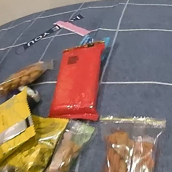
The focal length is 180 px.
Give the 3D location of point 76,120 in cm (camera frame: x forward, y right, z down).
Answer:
(18.2, -1.0, 3.5)

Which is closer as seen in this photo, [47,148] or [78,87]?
[47,148]

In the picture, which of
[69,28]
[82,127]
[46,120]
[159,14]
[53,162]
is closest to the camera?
[53,162]

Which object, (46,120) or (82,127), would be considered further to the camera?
(46,120)

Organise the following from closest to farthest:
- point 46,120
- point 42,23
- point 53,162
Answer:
point 53,162, point 46,120, point 42,23

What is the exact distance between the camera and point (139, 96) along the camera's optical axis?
7.35 inches

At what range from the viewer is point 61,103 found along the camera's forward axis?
19.6 centimetres

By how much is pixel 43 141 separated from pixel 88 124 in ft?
0.164

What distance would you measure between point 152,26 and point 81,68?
0.508 ft

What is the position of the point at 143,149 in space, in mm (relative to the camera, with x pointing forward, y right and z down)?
(124, 43, 49)

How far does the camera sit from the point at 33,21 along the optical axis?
1.506 feet

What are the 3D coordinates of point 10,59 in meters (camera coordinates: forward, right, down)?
(0.347, -0.160, -0.060)

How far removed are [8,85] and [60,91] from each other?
92 millimetres

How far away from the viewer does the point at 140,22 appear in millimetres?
297

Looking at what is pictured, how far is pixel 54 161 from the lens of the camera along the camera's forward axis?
14.7cm

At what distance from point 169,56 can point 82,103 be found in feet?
0.429

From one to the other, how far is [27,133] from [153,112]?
0.125 meters

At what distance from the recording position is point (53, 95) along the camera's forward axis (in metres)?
0.210

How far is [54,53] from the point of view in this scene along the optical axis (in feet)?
0.983

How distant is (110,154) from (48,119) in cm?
9.1

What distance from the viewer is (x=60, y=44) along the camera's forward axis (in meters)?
0.313

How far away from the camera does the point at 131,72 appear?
0.707ft

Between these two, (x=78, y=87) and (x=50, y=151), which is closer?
(x=50, y=151)
